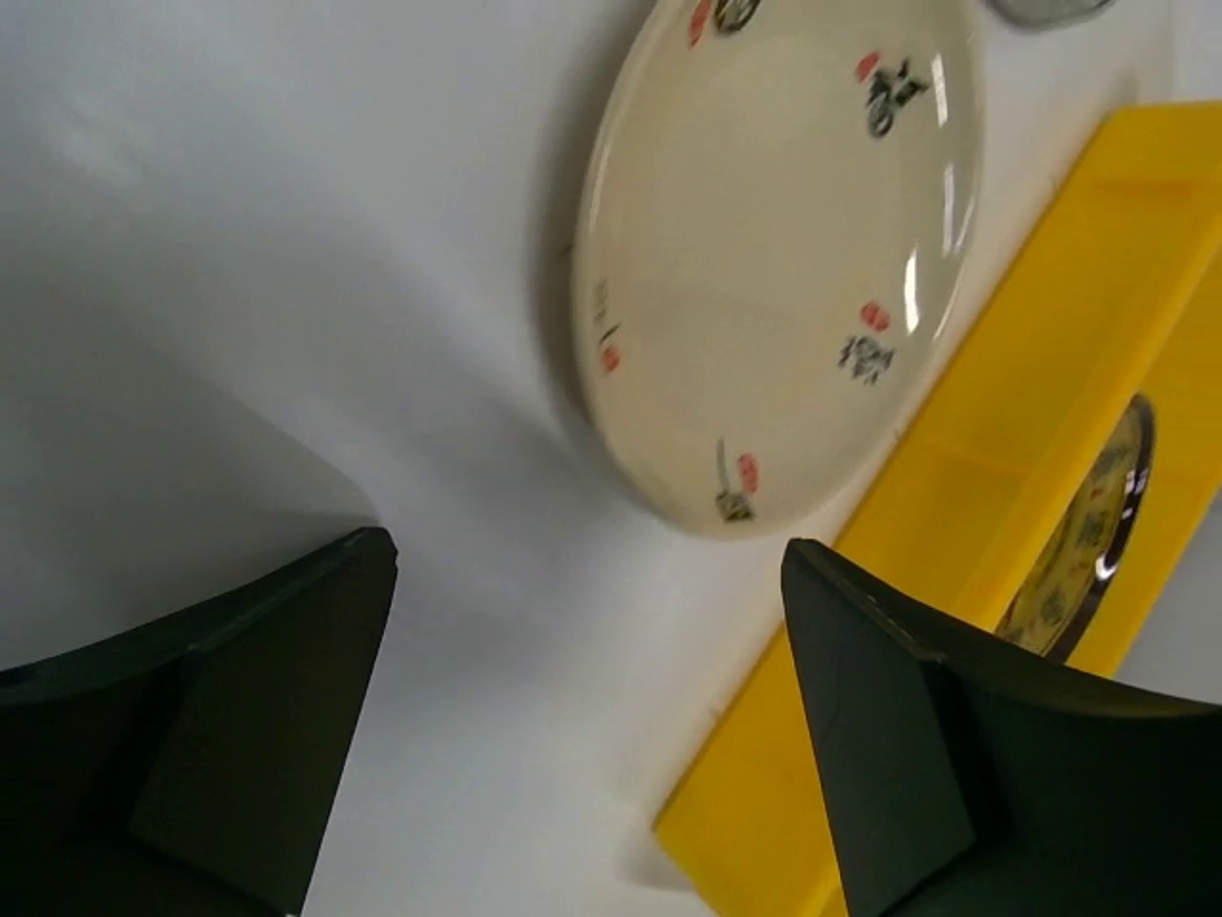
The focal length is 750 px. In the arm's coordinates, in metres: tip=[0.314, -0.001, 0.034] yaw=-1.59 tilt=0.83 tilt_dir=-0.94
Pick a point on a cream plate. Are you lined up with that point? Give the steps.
Cream plate: pixel (783, 249)
Where the gripper would land if lowered vertically: (503, 501)
Offset right in the picture ≈ 0.088 m
Offset up in the picture ≈ 0.048 m
Picture right, in the arm's axes = (cos(yaw), sin(yaw)) = (cos(-1.59), sin(-1.59)) = (-0.019, -1.000)
Picture up, in the arm's axes = (-sin(yaw), cos(yaw)) = (1.000, -0.019)
Move = offset right × picture right + offset up × picture up = 0.088 × (-0.019, -1.000) + 0.048 × (1.000, -0.019) = (0.046, -0.089) m
Goal = tip + move = (0.314, -0.001) + (0.046, -0.089) = (0.360, -0.090) m
Length of the move = √(0.046² + (-0.089)²) = 0.100 m
Lined up (within 0.02 m)? 0.100 ≥ 0.02, so no
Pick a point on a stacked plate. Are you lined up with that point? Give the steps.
Stacked plate: pixel (1093, 535)
Where the gripper would land if lowered vertically: (503, 501)
Offset right in the picture ≈ 0.308 m
Offset up in the picture ≈ -0.103 m
Picture right, in the arm's axes = (cos(yaw), sin(yaw)) = (cos(-1.59), sin(-1.59)) = (-0.019, -1.000)
Picture up, in the arm's axes = (-sin(yaw), cos(yaw)) = (1.000, -0.019)
Move = offset right × picture right + offset up × picture up = 0.308 × (-0.019, -1.000) + (-0.103) × (1.000, -0.019) = (-0.109, -0.306) m
Goal = tip + move = (0.314, -0.001) + (-0.109, -0.306) = (0.205, -0.307) m
Length of the move = √((-0.109)² + (-0.306)²) = 0.325 m
Lined up (within 0.02 m)? 0.325 ≥ 0.02, so no
